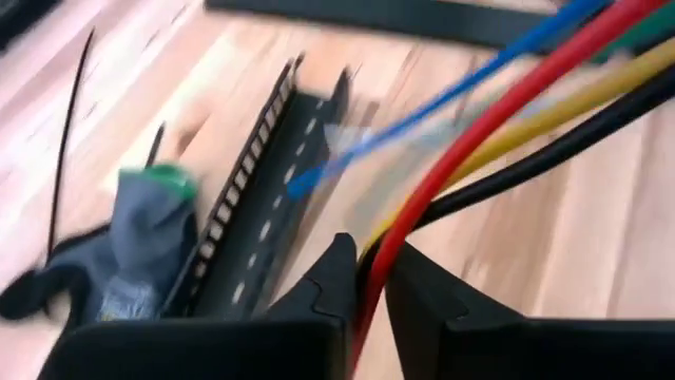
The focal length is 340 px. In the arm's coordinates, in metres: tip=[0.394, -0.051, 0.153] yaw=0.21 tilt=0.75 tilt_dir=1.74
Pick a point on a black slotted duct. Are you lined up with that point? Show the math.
Black slotted duct: at (264, 201)
Spot straight below the gripper: (371, 253)
Error right in the image ≈ -0.067 m
Error up in the image ≈ 0.077 m
Image right, in the arm's axes = (cos(yaw), sin(yaw)) = (cos(0.21), sin(0.21)) = (0.978, 0.208)
Image up, in the arm's axes = (-sin(yaw), cos(yaw)) = (-0.208, 0.978)
Move = error right * image right + error up * image up = -0.067 * (0.978, 0.208) + 0.077 * (-0.208, 0.978) = (-0.082, 0.061) m
New position = tip + move = (0.394, -0.051) + (-0.082, 0.061) = (0.312, 0.010) m
Distance to move = sqrt((-0.082)^2 + 0.061^2) = 0.102 m
Lined up (within 0.02 m)? 0.102 >= 0.02, so no
